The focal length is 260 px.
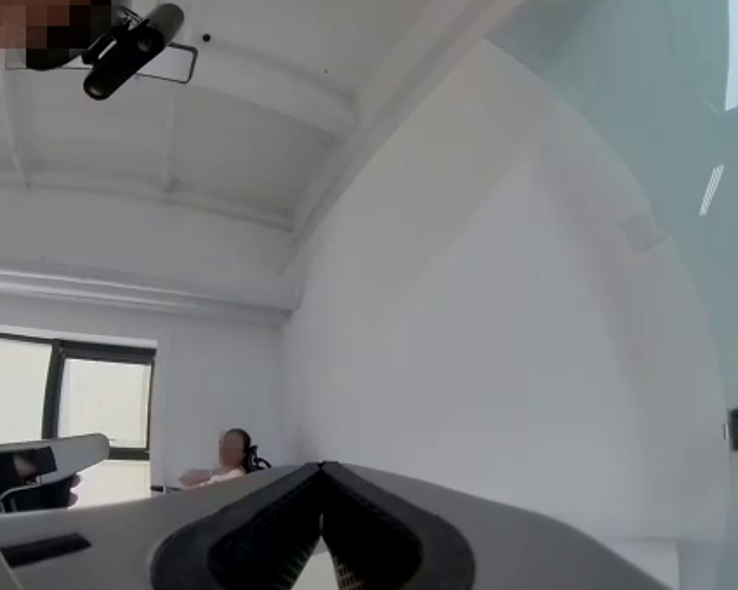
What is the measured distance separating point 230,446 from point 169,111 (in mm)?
2520

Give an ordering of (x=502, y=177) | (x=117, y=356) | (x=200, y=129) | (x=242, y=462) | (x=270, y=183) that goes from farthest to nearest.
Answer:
(x=270, y=183)
(x=200, y=129)
(x=117, y=356)
(x=242, y=462)
(x=502, y=177)

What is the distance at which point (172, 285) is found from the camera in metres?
1.46

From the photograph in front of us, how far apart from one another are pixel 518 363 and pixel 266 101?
218.9cm

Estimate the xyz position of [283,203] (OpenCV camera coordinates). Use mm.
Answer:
(-889, -1010, 2717)

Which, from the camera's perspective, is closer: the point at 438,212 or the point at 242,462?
the point at 438,212

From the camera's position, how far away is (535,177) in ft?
2.48

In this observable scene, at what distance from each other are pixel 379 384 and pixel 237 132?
2288 mm

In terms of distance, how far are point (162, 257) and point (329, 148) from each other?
1765mm

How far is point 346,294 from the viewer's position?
1483mm

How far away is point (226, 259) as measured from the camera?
216.8cm

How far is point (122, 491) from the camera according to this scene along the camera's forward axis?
3.654ft

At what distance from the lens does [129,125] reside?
4.853ft

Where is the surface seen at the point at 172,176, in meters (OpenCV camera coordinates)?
(-1.820, -1.234, 2.044)

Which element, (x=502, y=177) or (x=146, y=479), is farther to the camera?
(x=146, y=479)

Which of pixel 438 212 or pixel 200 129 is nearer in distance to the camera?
pixel 438 212

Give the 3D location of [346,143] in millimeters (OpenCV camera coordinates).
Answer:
(-153, -1276, 2096)

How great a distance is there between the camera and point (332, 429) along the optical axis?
1.34 meters

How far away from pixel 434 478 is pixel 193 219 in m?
2.68

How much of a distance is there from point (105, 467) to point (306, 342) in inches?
77.24

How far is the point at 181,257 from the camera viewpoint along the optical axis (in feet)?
6.25

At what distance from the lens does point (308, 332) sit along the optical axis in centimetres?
179.4

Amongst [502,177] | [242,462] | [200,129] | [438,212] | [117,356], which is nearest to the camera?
[502,177]
